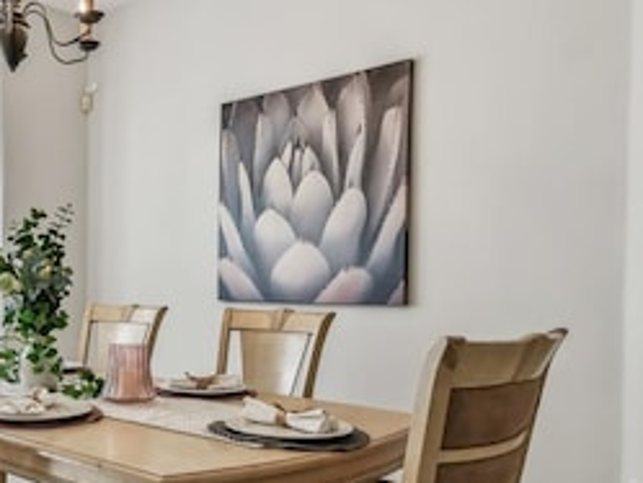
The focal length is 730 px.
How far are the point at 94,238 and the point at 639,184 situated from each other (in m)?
3.14

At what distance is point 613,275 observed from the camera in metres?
3.04

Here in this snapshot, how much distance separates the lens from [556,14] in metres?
3.21

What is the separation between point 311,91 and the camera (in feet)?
12.4

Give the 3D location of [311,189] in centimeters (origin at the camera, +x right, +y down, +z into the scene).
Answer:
(-9, -25, 372)

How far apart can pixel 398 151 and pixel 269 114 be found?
780 mm

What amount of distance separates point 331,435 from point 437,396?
0.44 meters

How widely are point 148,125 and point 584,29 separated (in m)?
2.43

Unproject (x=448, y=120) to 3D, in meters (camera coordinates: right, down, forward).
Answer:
(0.49, -0.51, 3.42)

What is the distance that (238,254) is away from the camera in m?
3.96

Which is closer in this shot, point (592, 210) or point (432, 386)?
point (432, 386)

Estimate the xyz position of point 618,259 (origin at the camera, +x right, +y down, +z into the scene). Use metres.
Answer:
(1.03, 0.08, 3.03)

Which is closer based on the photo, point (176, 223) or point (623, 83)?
point (623, 83)

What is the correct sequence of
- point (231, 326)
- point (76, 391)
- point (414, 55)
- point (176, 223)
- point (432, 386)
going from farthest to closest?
point (176, 223) > point (414, 55) > point (231, 326) > point (76, 391) > point (432, 386)

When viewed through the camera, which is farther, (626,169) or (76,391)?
(626,169)

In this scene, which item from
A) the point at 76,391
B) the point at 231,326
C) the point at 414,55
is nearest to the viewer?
the point at 76,391

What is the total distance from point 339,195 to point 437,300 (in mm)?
689

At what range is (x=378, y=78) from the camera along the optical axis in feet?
11.8

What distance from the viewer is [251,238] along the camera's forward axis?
3.91 metres

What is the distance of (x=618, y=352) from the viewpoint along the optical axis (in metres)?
3.02

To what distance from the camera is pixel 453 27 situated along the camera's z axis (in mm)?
3441

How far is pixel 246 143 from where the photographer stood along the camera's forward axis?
3.98 metres

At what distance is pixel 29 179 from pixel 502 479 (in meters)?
3.77
